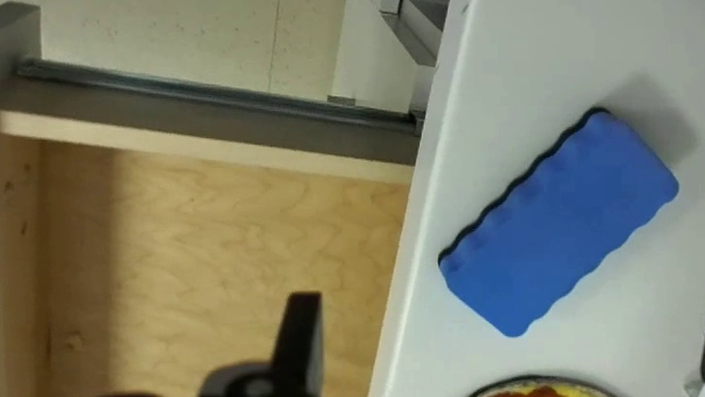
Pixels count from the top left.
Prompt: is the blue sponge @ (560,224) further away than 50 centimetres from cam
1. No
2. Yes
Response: 1.

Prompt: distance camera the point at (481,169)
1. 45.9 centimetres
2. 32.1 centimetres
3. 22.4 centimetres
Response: 2.

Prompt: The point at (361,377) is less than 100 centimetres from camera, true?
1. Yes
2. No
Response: 1.

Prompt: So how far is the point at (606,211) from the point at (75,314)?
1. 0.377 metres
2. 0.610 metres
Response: 1.

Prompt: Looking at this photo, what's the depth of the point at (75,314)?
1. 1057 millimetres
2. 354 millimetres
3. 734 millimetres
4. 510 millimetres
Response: 4.

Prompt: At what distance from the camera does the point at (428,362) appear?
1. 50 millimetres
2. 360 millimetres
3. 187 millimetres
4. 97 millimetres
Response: 2.

